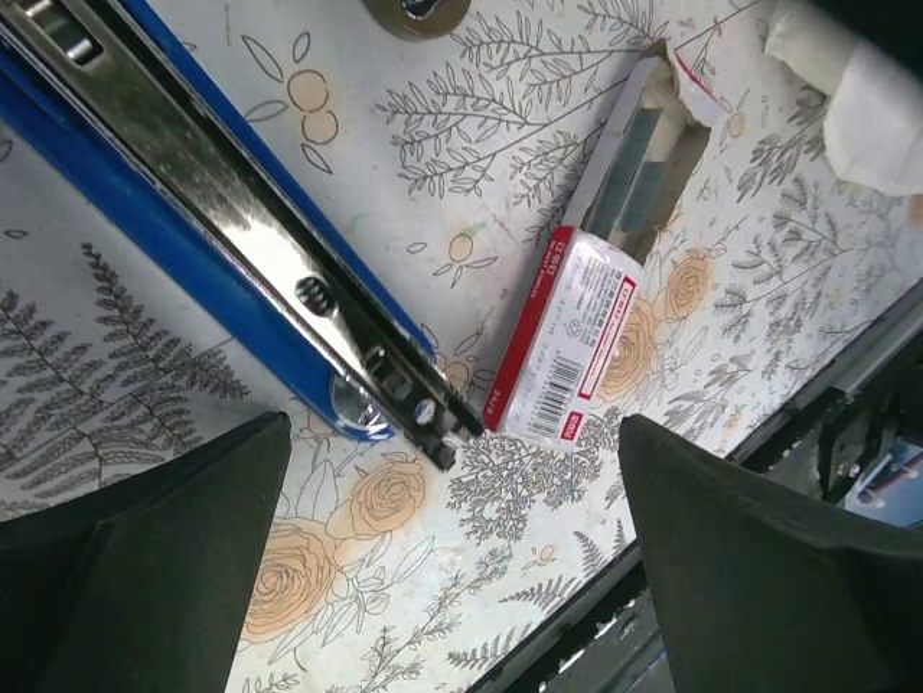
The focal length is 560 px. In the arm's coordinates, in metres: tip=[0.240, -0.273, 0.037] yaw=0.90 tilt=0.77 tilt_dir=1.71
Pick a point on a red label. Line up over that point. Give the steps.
Red label: at (517, 350)
Spot straight below the gripper: (403, 391)
Offset right in the picture ~ 0.035 m
Offset up in the picture ~ 0.010 m
Picture right, in the arm's axes = (cos(yaw), sin(yaw)) = (cos(0.90), sin(0.90)) = (0.622, 0.783)
Picture up, in the arm's axes = (-sin(yaw), cos(yaw)) = (-0.783, 0.622)
Move = offset right * picture right + offset up * picture up = 0.035 * (0.622, 0.783) + 0.010 * (-0.783, 0.622) = (0.014, 0.034) m
New position = tip + move = (0.240, -0.273) + (0.014, 0.034) = (0.254, -0.239) m
Distance to move = sqrt(0.014**2 + 0.034**2) = 0.037 m
Already lined up (within 0.02 m)? 0.037 >= 0.02, so no
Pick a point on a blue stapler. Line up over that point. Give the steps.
Blue stapler: at (104, 93)
Spot straight below the gripper: (403, 391)
Offset right in the picture ~ -0.065 m
Offset up in the picture ~ 0.077 m
Picture right, in the arm's axes = (cos(yaw), sin(yaw)) = (cos(0.90), sin(0.90)) = (0.622, 0.783)
Picture up, in the arm's axes = (-sin(yaw), cos(yaw)) = (-0.783, 0.622)
Move = offset right * picture right + offset up * picture up = -0.065 * (0.622, 0.783) + 0.077 * (-0.783, 0.622) = (-0.101, -0.003) m
New position = tip + move = (0.240, -0.273) + (-0.101, -0.003) = (0.139, -0.276) m
Distance to move = sqrt((-0.101)**2 + (-0.003)**2) = 0.101 m
Already lined up (within 0.02 m)? 0.101 >= 0.02, so no
